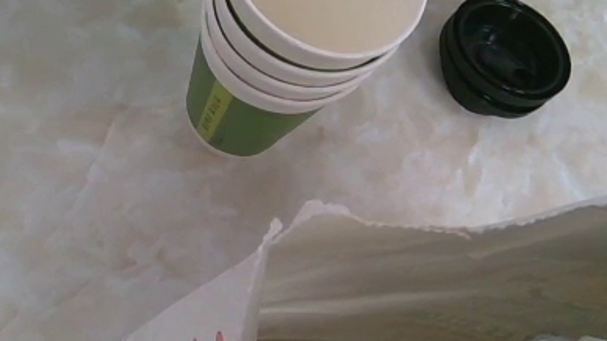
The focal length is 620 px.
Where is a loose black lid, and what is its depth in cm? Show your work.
Location: (504, 55)
Edge pixels: (453, 12), (544, 103)
Size in pixels = sqrt((544 - 453)**2 + (103 - 12)**2) = 129 px
Actual size ~ 8.7 cm
Distance = focal length * actual size / size in pixels = 620 * 8.7 / 129 = 41.8 cm
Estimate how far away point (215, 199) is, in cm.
38.0
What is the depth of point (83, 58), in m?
0.381
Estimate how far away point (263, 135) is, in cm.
33.6
